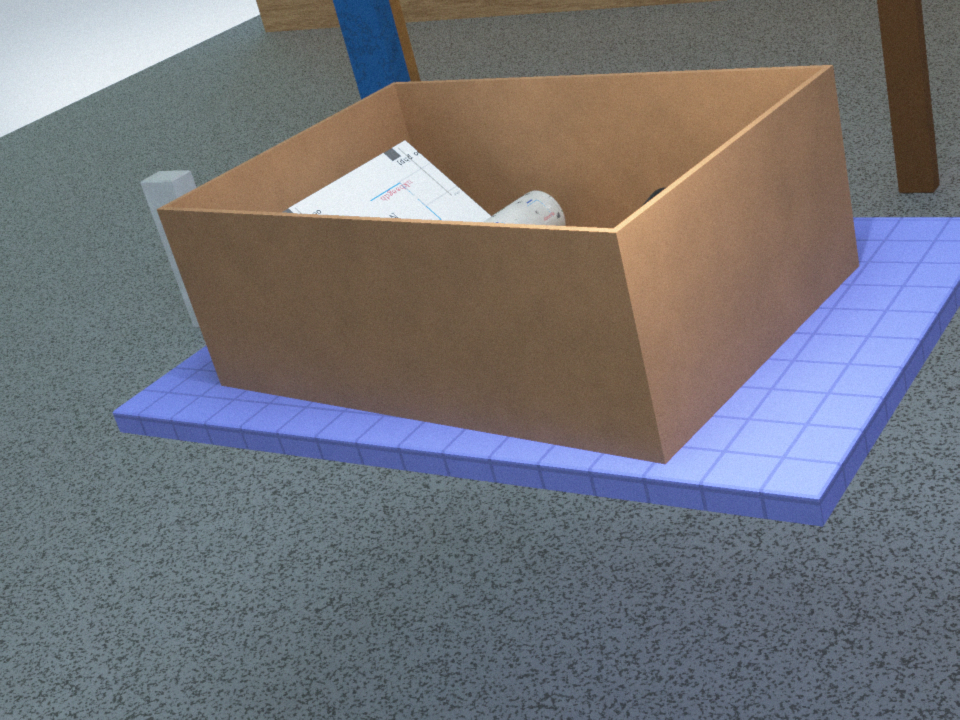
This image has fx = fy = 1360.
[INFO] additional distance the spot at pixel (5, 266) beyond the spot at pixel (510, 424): 3.13 m
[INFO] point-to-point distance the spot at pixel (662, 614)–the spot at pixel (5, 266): 3.09 m
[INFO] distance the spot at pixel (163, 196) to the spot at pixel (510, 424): 2.22 m
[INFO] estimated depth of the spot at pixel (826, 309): 1.36 m
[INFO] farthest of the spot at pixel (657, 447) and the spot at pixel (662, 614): the spot at pixel (662, 614)
